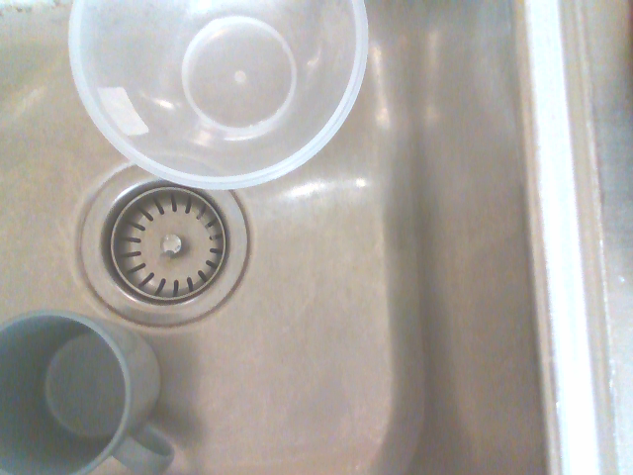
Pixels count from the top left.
Which of pixel x=592, y=309 or the gray cup at x=74, y=397 is the shorter distance from the camera? -> Pixel x=592, y=309, by the look of it.
Find the distance between the gray cup at x=74, y=397 and pixel x=52, y=326. I need it in m. -> I'd say 0.059m.
Pixel x=405, y=268 is how far from the camera? I need it in m. -> 0.397m from the camera.
Distance of pixel x=405, y=274 from the lens? I need it in m. -> It's 0.397m away.
How far away does pixel x=257, y=244 sit from the point where this was shot? I need it in m. -> The depth is 0.410m.
